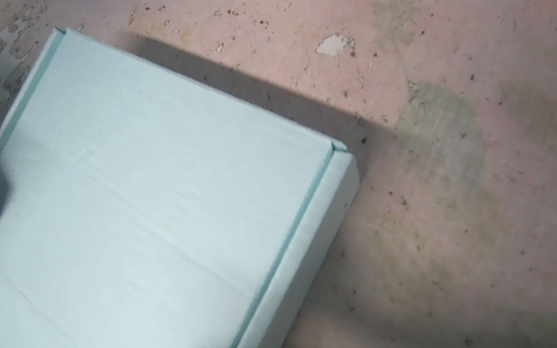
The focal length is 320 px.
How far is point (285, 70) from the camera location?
16.5 centimetres

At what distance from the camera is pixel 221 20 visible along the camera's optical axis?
0.613 ft

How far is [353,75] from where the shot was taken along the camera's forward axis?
15.3 cm

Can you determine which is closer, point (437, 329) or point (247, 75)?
point (437, 329)

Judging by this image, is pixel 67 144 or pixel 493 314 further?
pixel 67 144

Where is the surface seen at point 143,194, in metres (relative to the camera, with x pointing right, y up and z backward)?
(-0.049, -0.008, -0.119)

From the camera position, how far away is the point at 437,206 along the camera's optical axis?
126 millimetres

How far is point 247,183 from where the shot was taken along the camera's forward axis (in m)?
0.107

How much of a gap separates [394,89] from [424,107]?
0.014m

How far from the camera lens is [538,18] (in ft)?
0.441

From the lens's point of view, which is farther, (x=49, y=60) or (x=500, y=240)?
(x=49, y=60)

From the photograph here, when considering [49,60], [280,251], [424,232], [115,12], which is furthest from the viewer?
[115,12]

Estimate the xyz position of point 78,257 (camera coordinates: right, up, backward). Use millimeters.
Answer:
(-75, -30, -120)

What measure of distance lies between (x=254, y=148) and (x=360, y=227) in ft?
0.180

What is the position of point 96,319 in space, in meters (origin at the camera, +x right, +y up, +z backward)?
(-0.064, -0.048, -0.110)

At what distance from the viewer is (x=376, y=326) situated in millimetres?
120

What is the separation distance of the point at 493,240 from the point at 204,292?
103 millimetres

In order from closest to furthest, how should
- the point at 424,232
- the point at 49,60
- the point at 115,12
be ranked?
the point at 424,232, the point at 49,60, the point at 115,12

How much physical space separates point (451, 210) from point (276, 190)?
0.070 meters

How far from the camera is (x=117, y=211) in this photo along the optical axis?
12.1cm

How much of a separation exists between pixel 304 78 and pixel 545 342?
13.3 cm

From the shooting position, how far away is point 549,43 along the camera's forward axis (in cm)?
13.0

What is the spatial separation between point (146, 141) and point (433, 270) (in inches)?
4.62
